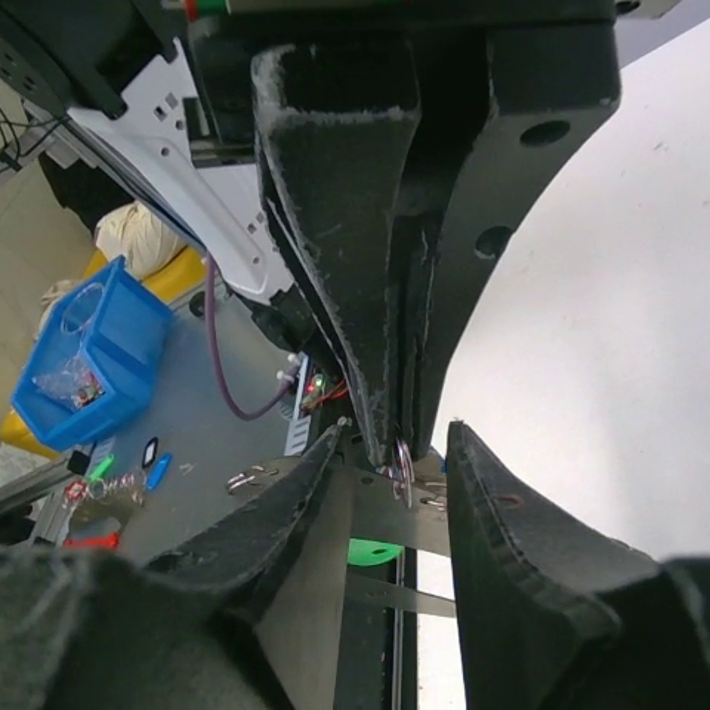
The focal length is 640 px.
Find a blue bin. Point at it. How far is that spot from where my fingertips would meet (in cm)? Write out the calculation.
Where the fingertips would meet: pixel (399, 437), depth ≈ 14.9 cm
Blue bin: pixel (105, 329), depth ≈ 83.8 cm
Ahead = object depth - fingertip depth = 83.8 - 14.9 = 68.9 cm
Right of the fingertips ≈ -39.2 cm
Down from the fingertips ≈ -5.9 cm
Distance = √(ahead² + right² + down²) = √(68.9² + (-39.2)² + (-5.9)²) = 79.5 cm
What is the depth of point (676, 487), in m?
0.371
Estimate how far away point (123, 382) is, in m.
0.822
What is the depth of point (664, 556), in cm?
35.1
